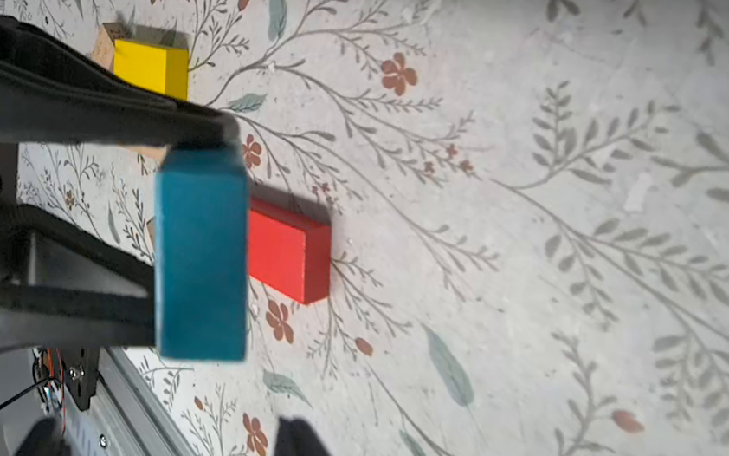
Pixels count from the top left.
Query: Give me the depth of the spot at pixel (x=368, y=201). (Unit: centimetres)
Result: 23.7
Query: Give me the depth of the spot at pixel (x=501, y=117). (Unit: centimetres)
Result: 19.7
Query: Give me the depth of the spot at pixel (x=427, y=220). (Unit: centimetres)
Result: 22.2
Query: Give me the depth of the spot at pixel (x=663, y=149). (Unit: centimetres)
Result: 17.5
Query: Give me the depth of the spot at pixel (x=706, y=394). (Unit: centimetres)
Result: 18.3
